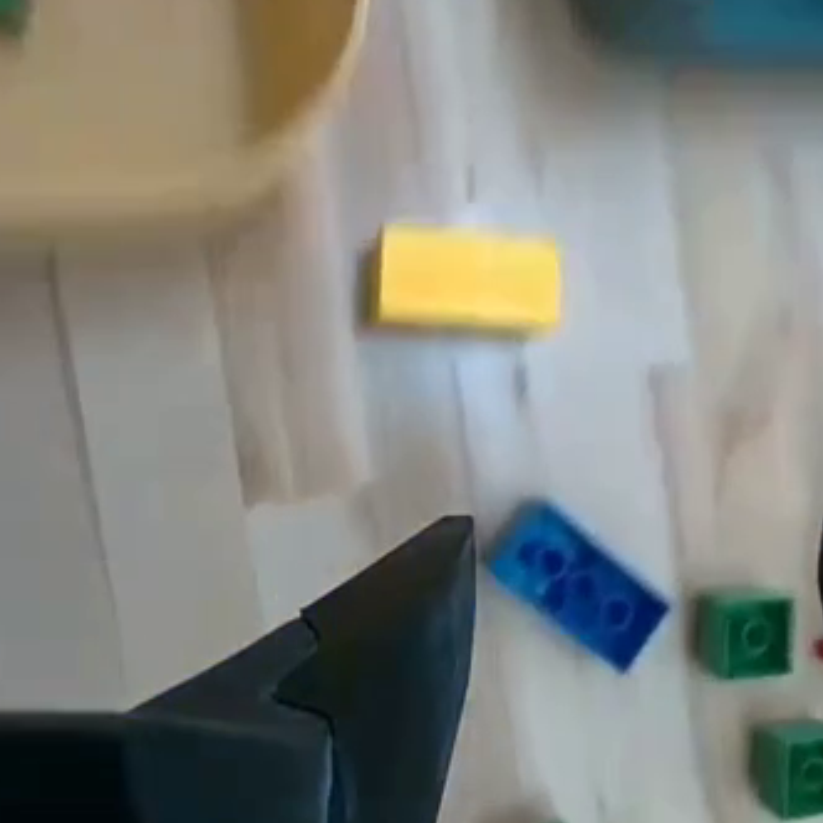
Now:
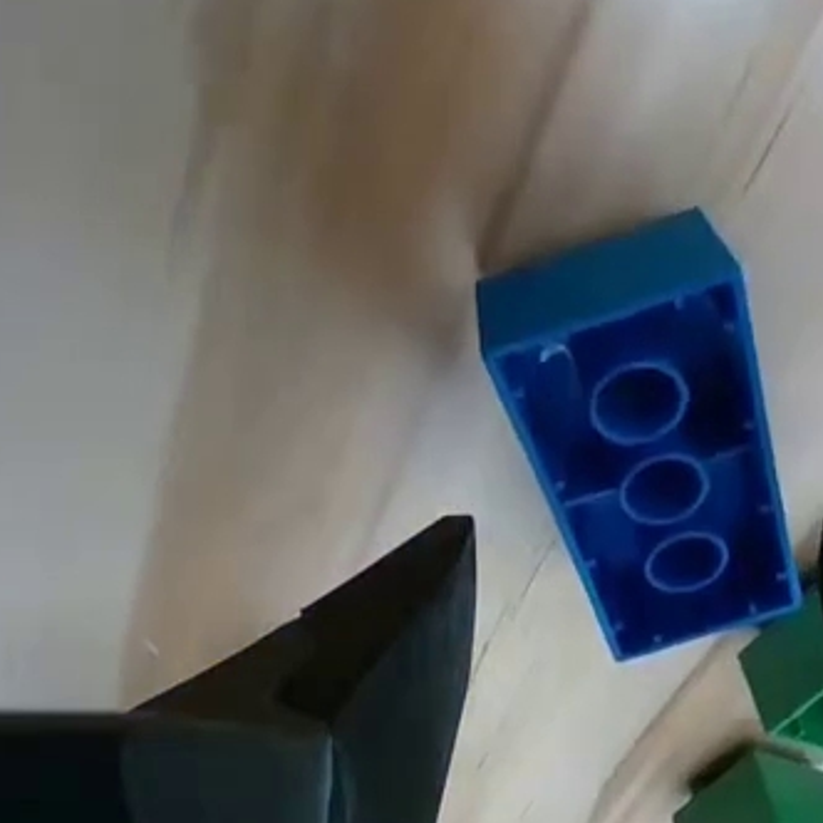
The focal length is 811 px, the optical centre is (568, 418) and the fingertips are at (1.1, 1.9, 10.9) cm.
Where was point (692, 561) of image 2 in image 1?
[618, 611]
